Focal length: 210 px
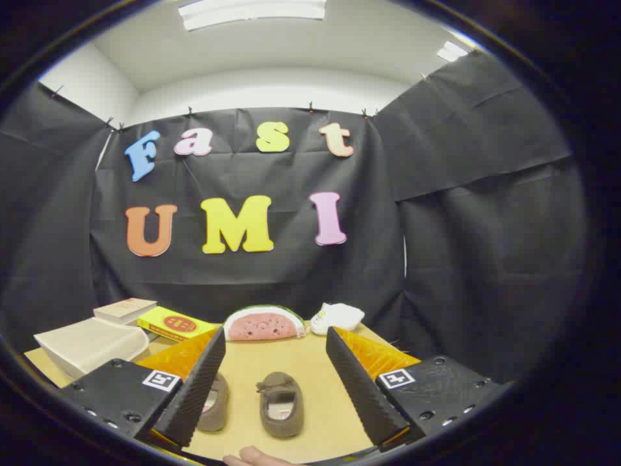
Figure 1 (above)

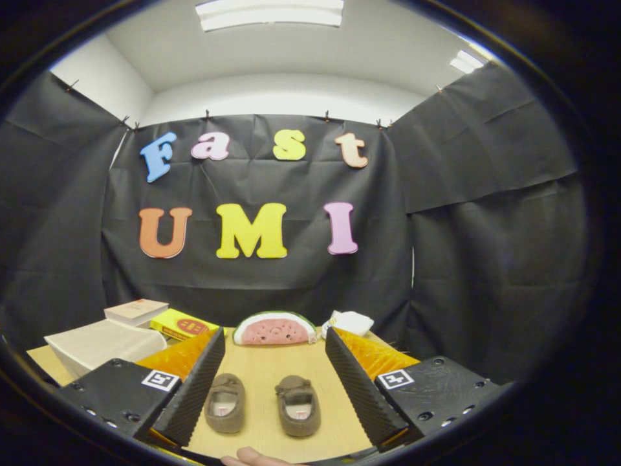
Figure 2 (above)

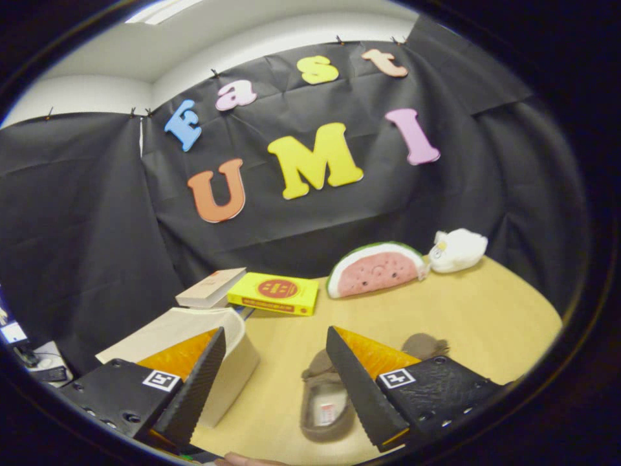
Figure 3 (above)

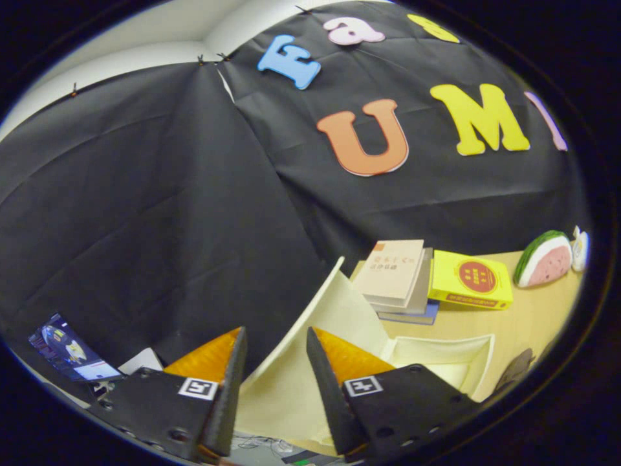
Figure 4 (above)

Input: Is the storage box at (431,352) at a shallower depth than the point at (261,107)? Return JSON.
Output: {"value": true}
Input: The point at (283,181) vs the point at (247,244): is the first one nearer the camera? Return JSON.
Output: {"value": false}
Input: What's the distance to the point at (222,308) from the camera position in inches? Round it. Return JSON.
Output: {"value_in": 29}
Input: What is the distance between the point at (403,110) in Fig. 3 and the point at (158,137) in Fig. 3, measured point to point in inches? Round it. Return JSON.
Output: {"value_in": 57}
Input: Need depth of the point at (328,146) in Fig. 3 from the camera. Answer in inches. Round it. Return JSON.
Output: {"value_in": 33}
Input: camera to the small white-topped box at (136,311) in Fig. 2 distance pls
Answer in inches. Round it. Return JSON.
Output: {"value_in": 21}
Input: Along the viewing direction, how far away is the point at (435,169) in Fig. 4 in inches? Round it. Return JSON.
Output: {"value_in": 25}
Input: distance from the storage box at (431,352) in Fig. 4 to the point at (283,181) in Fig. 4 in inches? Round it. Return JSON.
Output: {"value_in": 38}
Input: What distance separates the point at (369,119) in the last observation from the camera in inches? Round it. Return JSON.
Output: {"value_in": 27}
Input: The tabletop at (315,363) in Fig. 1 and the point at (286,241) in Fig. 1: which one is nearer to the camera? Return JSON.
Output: {"value": "tabletop at (315,363) in Fig. 1"}
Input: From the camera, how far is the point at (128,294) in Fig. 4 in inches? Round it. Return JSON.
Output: {"value_in": 19}
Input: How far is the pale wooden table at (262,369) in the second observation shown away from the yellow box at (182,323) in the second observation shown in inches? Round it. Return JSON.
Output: {"value_in": 14}
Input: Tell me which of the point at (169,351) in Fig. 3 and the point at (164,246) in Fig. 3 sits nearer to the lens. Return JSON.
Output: {"value": "point at (169,351) in Fig. 3"}
